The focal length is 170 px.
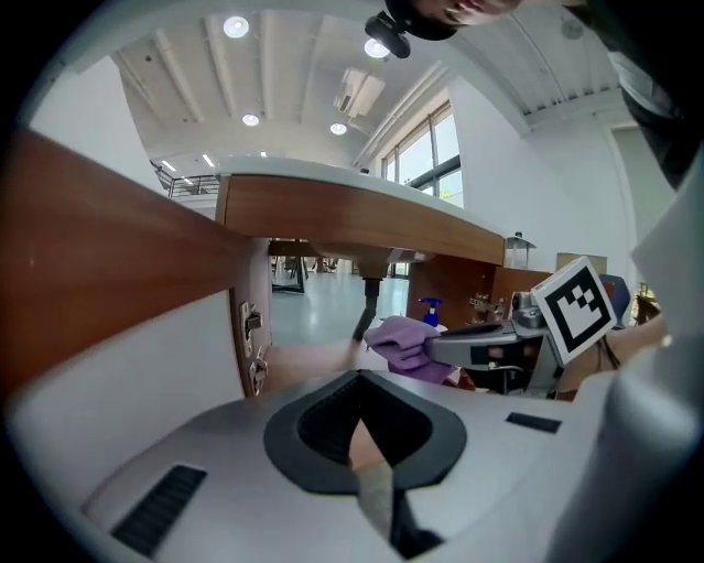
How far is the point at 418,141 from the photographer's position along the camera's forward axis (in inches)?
141.19

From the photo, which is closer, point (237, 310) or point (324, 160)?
point (237, 310)

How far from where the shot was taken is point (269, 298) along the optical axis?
481 millimetres

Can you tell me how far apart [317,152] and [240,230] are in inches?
294.58

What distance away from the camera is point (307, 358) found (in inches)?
14.58

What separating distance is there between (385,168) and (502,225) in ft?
15.891

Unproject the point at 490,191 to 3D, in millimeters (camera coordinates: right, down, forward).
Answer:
(2055, -1362, 1872)

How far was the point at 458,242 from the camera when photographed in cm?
26.9

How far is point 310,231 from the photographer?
0.604ft

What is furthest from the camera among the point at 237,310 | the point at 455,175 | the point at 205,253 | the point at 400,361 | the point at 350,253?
the point at 455,175

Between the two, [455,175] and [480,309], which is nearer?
[480,309]

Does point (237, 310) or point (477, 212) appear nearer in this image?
point (237, 310)

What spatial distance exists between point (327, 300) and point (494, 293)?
1.520 meters

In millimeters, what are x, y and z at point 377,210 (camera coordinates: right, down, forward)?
(33, -94, 210)

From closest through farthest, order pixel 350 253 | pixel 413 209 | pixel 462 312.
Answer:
pixel 413 209 < pixel 350 253 < pixel 462 312

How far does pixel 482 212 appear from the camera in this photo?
206.5cm

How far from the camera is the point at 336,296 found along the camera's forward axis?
6.259 feet

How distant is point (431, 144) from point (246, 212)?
190.28 inches

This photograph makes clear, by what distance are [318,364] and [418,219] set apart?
1.159 ft

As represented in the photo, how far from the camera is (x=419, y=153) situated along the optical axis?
3624 millimetres

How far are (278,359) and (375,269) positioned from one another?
31.7 cm

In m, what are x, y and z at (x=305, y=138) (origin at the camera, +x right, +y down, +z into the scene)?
(-1.810, -5.617, 5.250)

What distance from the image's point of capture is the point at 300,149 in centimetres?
537.1
